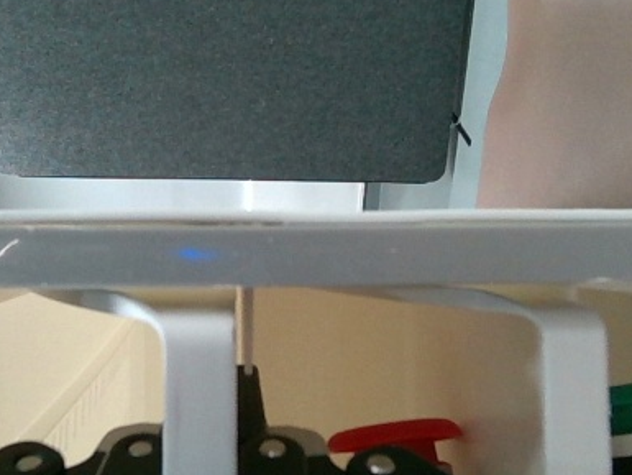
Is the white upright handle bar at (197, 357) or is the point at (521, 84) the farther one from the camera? The point at (521, 84), by depth.
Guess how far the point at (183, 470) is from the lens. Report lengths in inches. 4.2 in or so.
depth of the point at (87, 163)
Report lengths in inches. Looks like 99.6 in.
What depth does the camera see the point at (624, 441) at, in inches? 7.1 in, roughly.
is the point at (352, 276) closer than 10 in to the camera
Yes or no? Yes
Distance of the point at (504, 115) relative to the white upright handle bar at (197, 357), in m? About 0.468 m apart.
